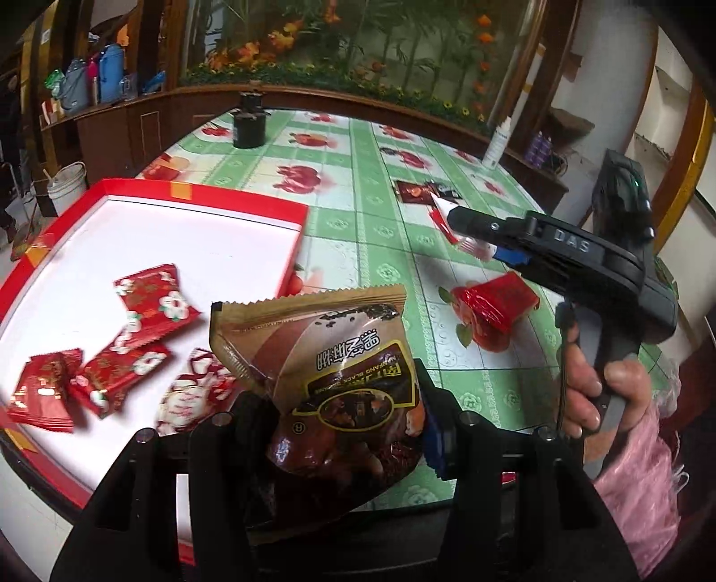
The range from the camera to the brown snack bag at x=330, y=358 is 0.089 m.
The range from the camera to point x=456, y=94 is 1.125 m.
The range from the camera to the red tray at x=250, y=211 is 0.238 m.
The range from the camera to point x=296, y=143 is 0.441 m.
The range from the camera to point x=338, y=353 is 0.090 m.
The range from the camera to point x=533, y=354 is 0.228 m.
